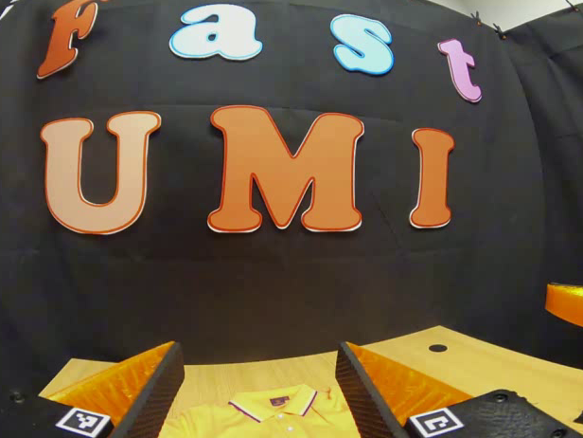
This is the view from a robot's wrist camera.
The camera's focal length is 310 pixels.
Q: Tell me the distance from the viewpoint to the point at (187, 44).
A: 26.2 inches.
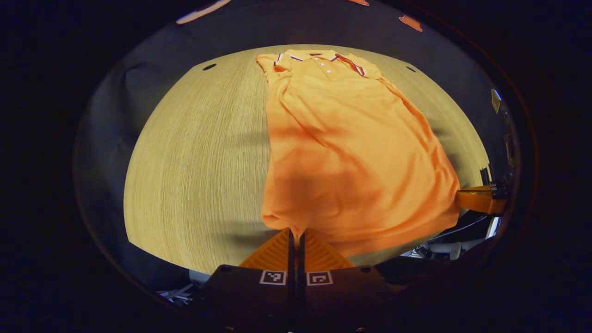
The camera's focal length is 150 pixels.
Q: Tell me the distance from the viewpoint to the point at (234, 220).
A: 5.9 inches.
